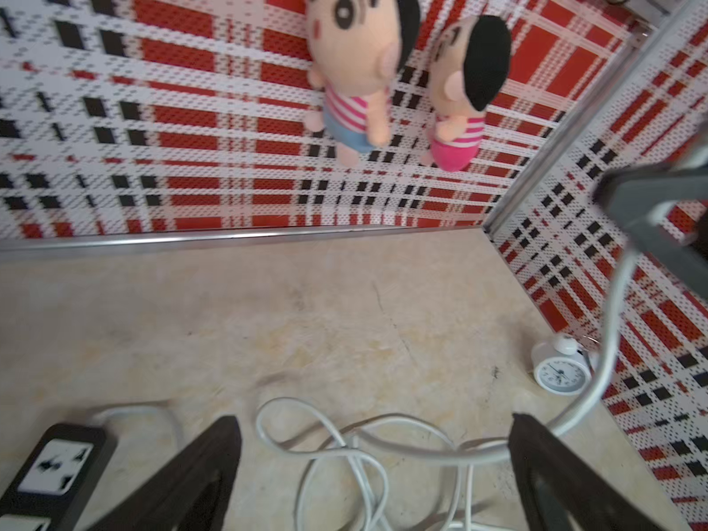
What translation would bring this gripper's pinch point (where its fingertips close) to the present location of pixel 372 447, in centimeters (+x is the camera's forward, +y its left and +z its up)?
(28.7, -1.8, -16.8)

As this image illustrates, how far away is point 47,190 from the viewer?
16.06 inches

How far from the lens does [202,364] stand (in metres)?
0.39

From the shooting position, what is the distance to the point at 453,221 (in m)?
0.74

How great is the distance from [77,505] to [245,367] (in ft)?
0.57

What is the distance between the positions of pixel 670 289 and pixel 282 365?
2.149 ft

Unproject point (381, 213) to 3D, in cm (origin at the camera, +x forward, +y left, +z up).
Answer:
(65.6, -6.3, 10.8)

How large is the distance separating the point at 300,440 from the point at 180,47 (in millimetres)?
433

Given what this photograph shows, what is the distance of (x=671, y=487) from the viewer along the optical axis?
506 millimetres

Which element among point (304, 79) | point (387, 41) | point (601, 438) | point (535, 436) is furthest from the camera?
point (601, 438)

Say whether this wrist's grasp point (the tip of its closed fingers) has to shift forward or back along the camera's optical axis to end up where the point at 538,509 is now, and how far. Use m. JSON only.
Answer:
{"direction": "back", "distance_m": 0.017}

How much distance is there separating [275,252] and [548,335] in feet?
1.83

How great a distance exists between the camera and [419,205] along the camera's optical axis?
672mm

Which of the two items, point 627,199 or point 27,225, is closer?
point 627,199

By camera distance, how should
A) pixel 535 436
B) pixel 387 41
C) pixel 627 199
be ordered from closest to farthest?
pixel 535 436 → pixel 627 199 → pixel 387 41

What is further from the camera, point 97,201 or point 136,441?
point 97,201

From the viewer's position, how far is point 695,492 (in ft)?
1.57

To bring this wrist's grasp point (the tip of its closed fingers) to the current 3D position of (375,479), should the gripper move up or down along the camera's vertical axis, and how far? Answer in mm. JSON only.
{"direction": "down", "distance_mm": 193}

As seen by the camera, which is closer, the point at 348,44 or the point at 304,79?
the point at 348,44

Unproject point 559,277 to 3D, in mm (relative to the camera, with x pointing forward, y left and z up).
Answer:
(654, -473, -26)

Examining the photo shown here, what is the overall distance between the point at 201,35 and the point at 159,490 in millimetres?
393

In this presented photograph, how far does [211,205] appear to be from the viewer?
0.51 metres

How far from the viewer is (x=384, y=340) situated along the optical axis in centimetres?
47.6

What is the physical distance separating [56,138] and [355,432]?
0.48m

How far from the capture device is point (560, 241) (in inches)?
25.33

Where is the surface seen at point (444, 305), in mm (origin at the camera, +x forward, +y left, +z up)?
(555, -173, -70)

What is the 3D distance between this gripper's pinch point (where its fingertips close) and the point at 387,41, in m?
0.28
